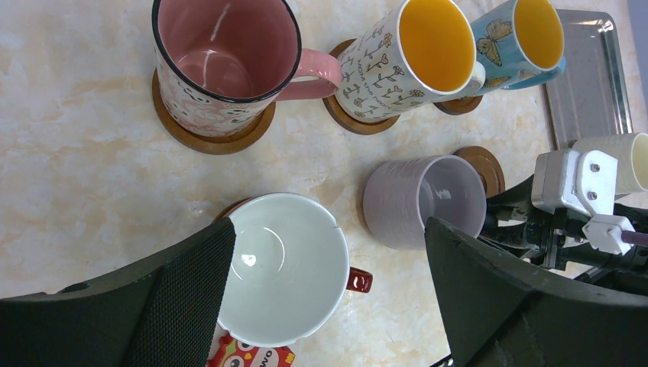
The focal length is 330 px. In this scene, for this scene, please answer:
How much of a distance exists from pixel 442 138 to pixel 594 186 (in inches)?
9.03

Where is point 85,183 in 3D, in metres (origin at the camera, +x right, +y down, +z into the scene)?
(-0.197, 0.000, 0.265)

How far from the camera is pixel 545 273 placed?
86 millimetres

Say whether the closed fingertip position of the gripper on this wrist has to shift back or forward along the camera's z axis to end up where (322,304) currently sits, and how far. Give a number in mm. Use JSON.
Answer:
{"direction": "forward", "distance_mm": 112}

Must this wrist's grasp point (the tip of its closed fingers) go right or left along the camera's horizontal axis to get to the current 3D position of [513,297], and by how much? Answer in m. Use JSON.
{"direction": "right", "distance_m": 0.044}

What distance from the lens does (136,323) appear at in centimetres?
7.3

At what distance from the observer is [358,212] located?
374 mm

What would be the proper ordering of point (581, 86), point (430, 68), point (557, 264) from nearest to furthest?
point (557, 264)
point (430, 68)
point (581, 86)

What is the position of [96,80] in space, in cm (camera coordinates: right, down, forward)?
(-19.4, -8.6, 27.2)

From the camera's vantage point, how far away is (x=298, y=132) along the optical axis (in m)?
0.348

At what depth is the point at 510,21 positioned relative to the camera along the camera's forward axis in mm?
322

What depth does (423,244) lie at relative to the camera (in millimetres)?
307

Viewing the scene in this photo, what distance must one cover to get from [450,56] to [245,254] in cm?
25.9

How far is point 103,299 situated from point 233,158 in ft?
0.865

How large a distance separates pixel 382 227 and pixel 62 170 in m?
0.287

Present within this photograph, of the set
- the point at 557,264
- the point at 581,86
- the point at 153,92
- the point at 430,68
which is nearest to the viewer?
the point at 557,264

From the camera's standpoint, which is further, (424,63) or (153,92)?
(424,63)

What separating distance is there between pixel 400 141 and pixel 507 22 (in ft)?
0.532

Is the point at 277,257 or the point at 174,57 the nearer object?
the point at 174,57

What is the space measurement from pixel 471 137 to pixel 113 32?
431 mm

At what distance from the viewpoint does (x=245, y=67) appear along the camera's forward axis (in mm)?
300

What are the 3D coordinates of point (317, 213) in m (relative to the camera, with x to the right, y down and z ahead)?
(-0.009, 0.024, 0.262)

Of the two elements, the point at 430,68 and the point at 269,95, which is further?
the point at 430,68

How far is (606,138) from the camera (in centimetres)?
52.1

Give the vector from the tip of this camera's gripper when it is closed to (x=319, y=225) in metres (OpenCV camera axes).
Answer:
(-0.008, 0.014, 0.119)

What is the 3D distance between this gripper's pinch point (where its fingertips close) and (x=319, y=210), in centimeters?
10.9

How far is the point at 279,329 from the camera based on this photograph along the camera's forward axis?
0.807 ft
